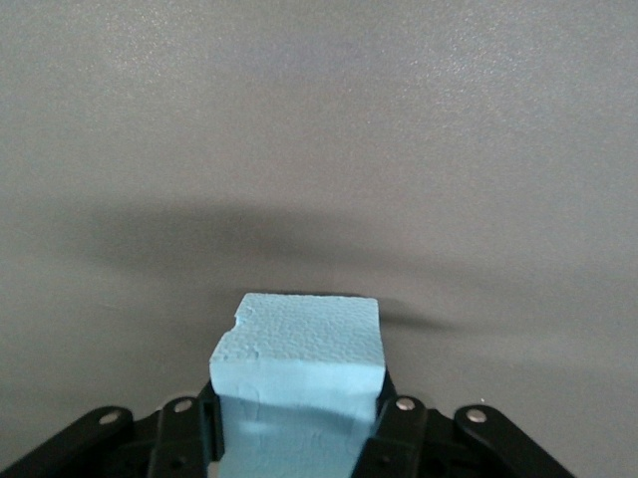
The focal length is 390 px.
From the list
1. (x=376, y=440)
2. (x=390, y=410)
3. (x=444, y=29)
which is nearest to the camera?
(x=376, y=440)

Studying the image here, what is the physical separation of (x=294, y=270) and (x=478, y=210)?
0.285ft

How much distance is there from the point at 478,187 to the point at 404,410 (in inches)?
4.02

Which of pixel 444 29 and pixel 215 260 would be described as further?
pixel 215 260

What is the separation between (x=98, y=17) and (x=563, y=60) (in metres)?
0.196

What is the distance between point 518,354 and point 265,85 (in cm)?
17.0

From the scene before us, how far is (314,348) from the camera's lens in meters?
0.125

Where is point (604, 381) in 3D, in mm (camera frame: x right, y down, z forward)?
(136, 68, 183)

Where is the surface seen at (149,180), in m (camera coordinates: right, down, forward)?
(-0.079, -0.028, 0.177)

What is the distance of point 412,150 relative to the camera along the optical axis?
0.167m

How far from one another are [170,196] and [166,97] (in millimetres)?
44

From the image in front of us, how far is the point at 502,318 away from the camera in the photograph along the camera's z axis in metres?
0.180

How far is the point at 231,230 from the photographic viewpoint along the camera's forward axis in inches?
7.06

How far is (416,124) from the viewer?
165 millimetres

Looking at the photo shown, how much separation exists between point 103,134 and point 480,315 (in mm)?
193

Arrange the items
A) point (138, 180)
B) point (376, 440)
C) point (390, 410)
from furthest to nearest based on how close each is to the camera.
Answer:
1. point (138, 180)
2. point (390, 410)
3. point (376, 440)

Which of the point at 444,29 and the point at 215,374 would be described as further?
the point at 444,29

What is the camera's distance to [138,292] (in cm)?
18.9

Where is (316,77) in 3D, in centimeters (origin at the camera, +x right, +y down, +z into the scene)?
(-0.2, -6.9, 16.3)

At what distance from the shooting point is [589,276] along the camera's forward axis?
0.173m

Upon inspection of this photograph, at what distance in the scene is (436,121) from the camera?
0.164 meters

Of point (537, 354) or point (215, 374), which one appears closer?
point (215, 374)

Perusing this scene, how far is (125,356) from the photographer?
0.197 metres
